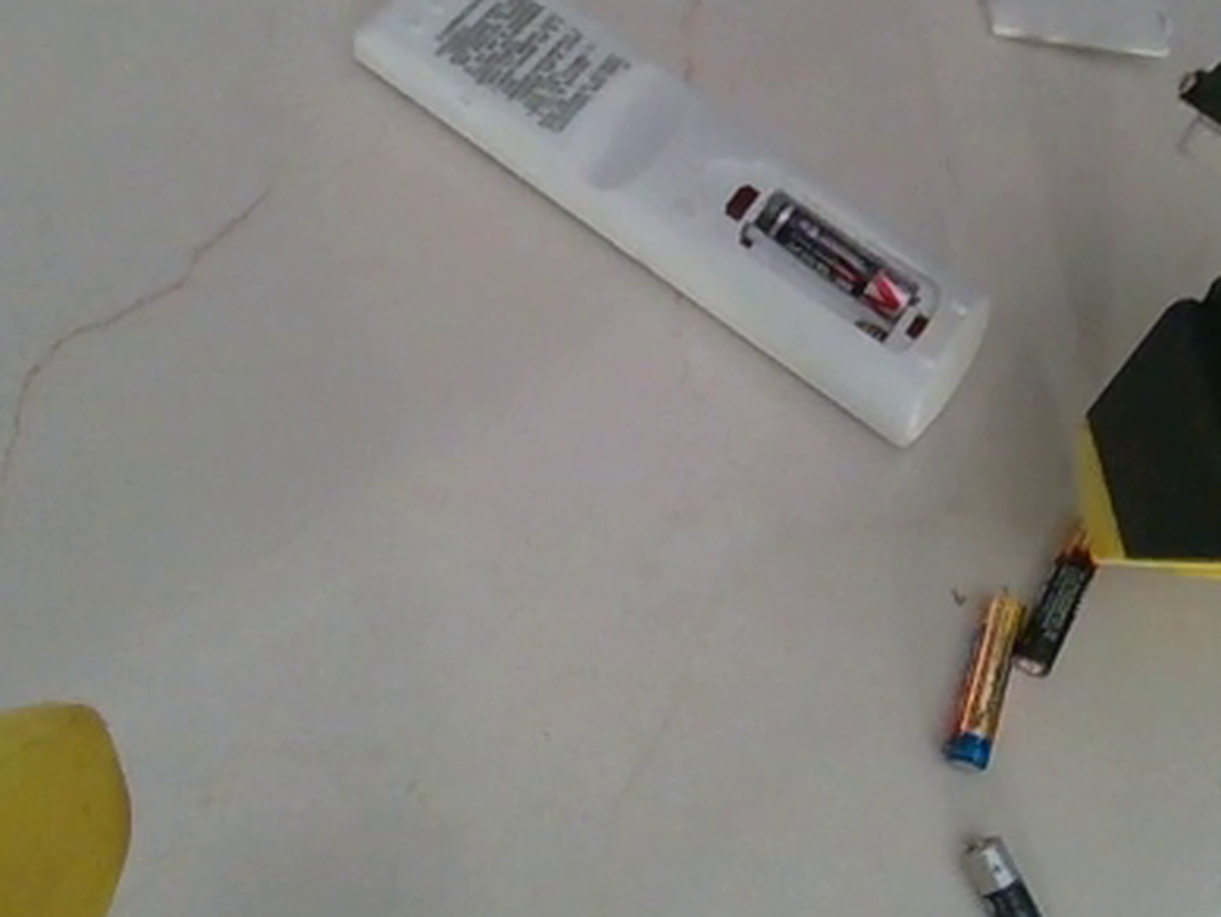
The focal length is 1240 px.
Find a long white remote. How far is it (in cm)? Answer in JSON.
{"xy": [605, 133], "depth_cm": 32.1}
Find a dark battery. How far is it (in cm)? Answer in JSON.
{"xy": [997, 877], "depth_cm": 28.0}
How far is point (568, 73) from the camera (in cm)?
32.5
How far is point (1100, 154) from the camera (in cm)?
38.2
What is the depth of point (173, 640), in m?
0.26
